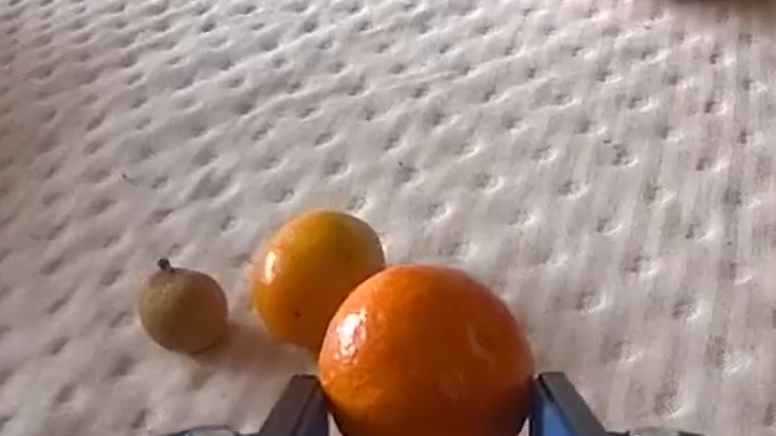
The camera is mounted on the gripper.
[request] Does `assert z(the longan) >= z(the tangerine seen at [424, 372])` pass, with z the distance along the camera's optical axis?
[reply] yes
[request] If this image were split down the middle into two tiles, which tile would hold the longan, left or right?
[reply] left
[request] If a scanner bar swept this photo starting at its right side, which would it pass over later, the longan or the tangerine seen at [424, 372]?
[reply] the longan
[request] Would a stick that only spans the distance from the camera to the tangerine seen at [424, 372] be long enough to touch the longan from the camera?
[reply] no
